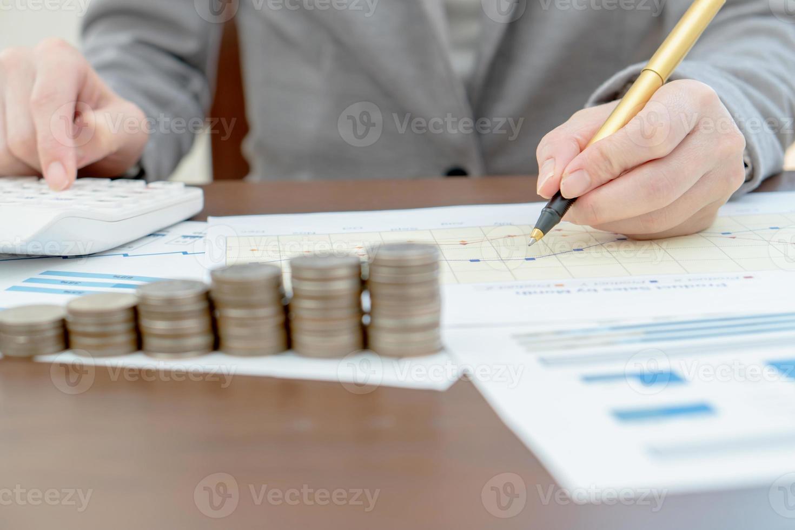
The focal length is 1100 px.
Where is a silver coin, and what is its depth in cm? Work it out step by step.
Pixel: (404, 277)
Edge pixels: (368, 278), (439, 277)
Span in the image = √((439 - 368)² + (278 - 277)²) = 71 px
Real span ≈ 2.3 cm
Depth = focal length · real span / span in the image = 1100 · 2.3 / 71 = 35.6 cm
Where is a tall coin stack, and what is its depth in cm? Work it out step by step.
Pixel: (404, 300)
Edge pixels: (404, 356), (405, 243)
Span in the image = √((405 - 404)² + (356 - 243)²) = 113 px
Real span ≈ 3.7 cm
Depth = focal length · real span / span in the image = 1100 · 3.7 / 113 = 36.0 cm
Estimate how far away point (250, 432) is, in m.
0.319
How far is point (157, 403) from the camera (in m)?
0.337
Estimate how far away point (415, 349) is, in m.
0.364
